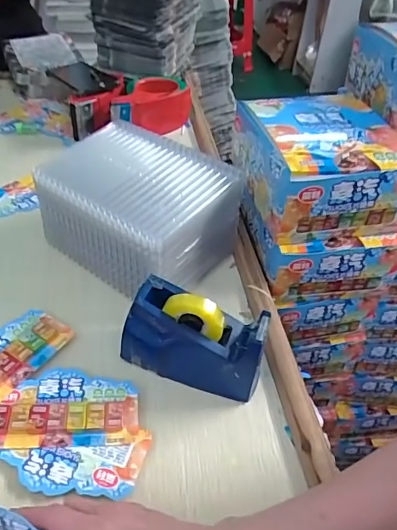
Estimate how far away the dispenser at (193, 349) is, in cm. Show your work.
Endpoints: (126, 317), (261, 359)
Actual size ≈ 13.8 cm
Size in the image = √((261 − 126)² + (359 − 317)²) = 141 px
Focal length ≈ 470 px
Depth = focal length × actual size / size in the image = 470 × 13.8 / 141 = 46.0 cm
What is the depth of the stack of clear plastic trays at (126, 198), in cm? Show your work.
Endpoints: (34, 183), (243, 183)
Actual size ≈ 25.4 cm
Size in the image = 243 − 34 = 209 px
Depth = focal length × actual size / size in the image = 470 × 25.4 / 209 = 57.1 cm
